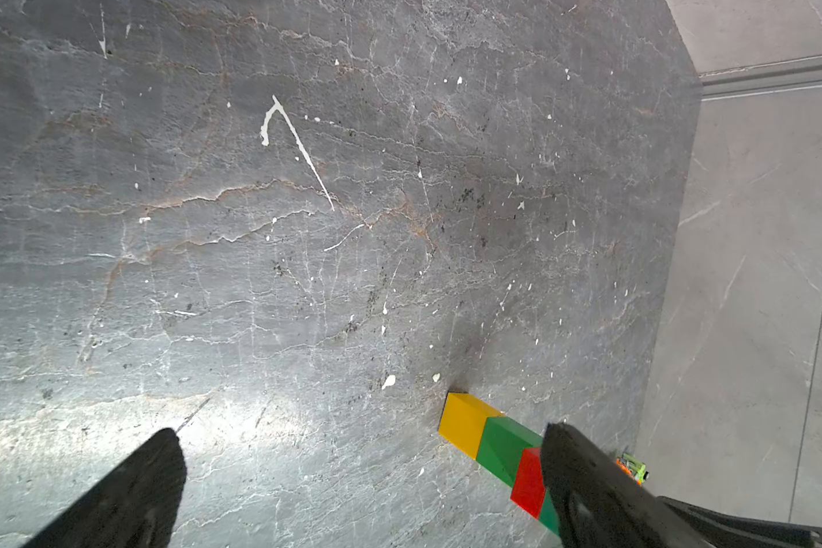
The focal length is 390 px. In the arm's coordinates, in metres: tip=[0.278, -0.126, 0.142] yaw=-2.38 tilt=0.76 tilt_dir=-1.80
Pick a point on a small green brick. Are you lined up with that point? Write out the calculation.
Small green brick: pixel (507, 438)
Where the gripper would land if lowered straight down: (207, 325)
Error right in the picture ≈ 0.181 m
Error up in the picture ≈ -0.096 m
Picture right, in the arm's axes = (cos(yaw), sin(yaw)) = (cos(-2.38), sin(-2.38)) = (-0.724, -0.690)
Picture up, in the arm's axes = (-sin(yaw), cos(yaw)) = (0.690, -0.724)
Move = error right × picture right + error up × picture up = 0.181 × (-0.724, -0.690) + (-0.096) × (0.690, -0.724) = (-0.197, -0.055) m
Target = tip + move = (0.278, -0.126) + (-0.197, -0.055) = (0.081, -0.181) m
Length of the move = √((-0.197)² + (-0.055)²) = 0.205 m
Lined up (within 0.02 m)? 0.205 ≥ 0.02, so no
